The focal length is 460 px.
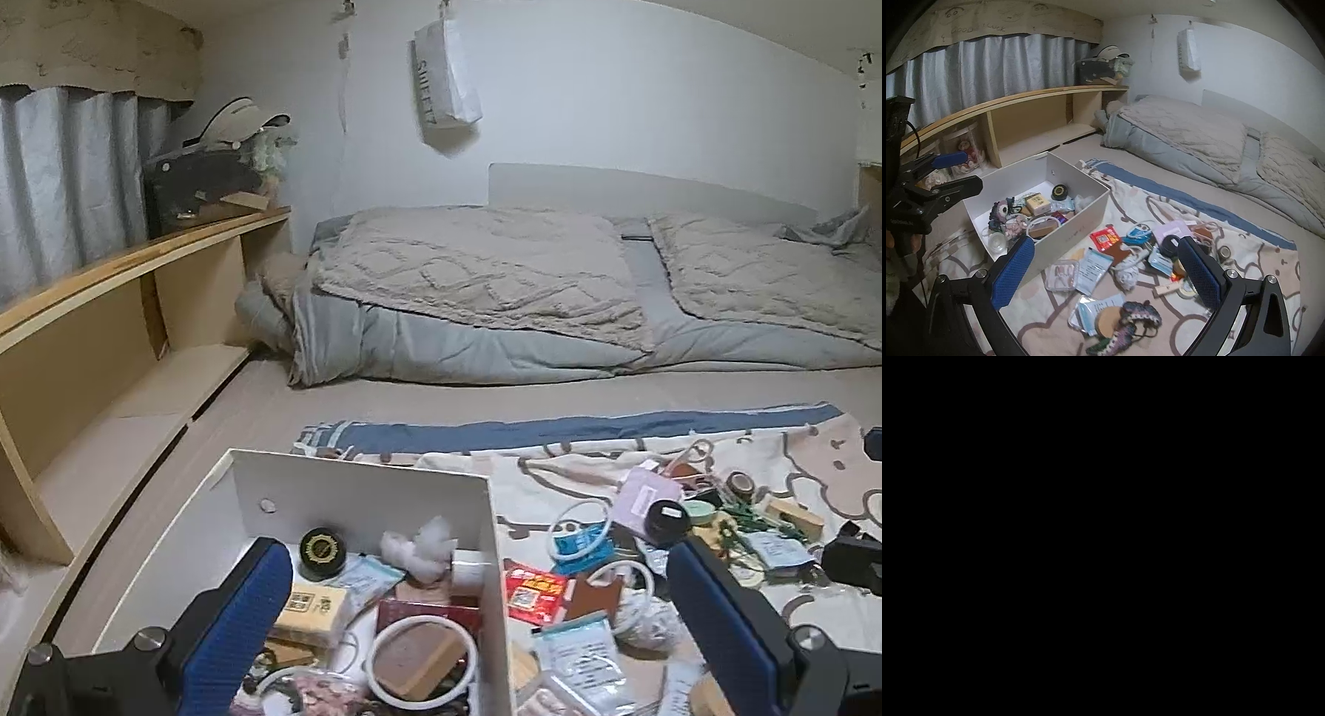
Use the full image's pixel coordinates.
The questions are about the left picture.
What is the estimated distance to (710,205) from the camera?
121.4 cm

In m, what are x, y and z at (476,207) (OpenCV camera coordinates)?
(0.090, -0.405, 1.173)

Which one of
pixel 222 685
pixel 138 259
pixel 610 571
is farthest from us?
pixel 138 259

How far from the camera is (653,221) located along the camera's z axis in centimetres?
118.3

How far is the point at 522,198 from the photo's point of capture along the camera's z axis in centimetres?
122.7

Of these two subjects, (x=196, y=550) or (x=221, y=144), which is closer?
(x=196, y=550)

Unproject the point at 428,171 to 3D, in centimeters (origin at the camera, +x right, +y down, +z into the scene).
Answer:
(-4.3, -52.3, 119.9)

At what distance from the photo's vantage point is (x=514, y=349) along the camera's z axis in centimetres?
87.3

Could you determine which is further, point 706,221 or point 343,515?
point 706,221

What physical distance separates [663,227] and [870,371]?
2.569 ft

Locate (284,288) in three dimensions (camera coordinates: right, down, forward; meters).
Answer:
(-0.322, -0.147, 0.897)

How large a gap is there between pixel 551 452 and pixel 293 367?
1.662 ft

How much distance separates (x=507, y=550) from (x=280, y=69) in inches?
52.67

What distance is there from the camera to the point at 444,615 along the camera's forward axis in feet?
1.103

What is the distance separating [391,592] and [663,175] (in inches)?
52.63

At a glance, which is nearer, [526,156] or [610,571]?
[610,571]

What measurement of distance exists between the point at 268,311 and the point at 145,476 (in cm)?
44.5

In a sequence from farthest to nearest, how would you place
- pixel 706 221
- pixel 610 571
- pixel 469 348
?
pixel 706 221 > pixel 469 348 > pixel 610 571

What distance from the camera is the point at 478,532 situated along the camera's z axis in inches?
16.16

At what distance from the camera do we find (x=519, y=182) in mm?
1211

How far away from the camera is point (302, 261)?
0.975 m

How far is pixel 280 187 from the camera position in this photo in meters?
1.186

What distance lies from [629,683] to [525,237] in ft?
3.102
